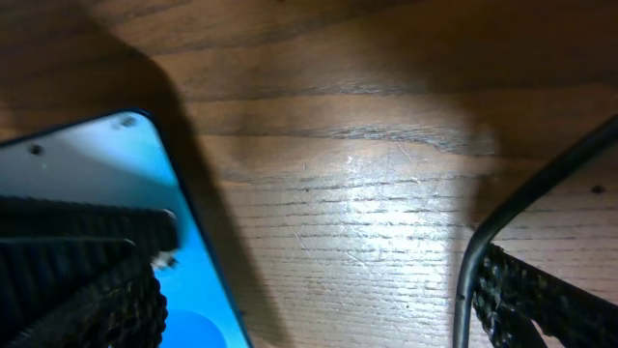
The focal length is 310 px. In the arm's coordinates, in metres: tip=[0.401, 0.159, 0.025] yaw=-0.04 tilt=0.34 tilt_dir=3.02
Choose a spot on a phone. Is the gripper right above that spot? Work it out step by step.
Phone: pixel (98, 160)
Going straight down, the gripper lands at: (334, 229)
Gap right in the picture ≈ -0.079 m
Gap up in the picture ≈ 0.030 m
Picture right, in the arm's axes = (cos(yaw), sin(yaw)) = (cos(-0.04), sin(-0.04)) = (0.999, -0.040)
Picture up, in the arm's axes = (-sin(yaw), cos(yaw)) = (0.040, 0.999)
Move = gap right × picture right + gap up × picture up = -0.079 × (0.999, -0.040) + 0.030 × (0.040, 0.999) = (-0.078, 0.033) m
Target = tip + move = (0.401, 0.159) + (-0.078, 0.033) = (0.323, 0.192) m
Distance to move = √((-0.078)² + 0.033²) = 0.085 m
Lined up (within 0.02 m)? 0.085 ≥ 0.02, so no
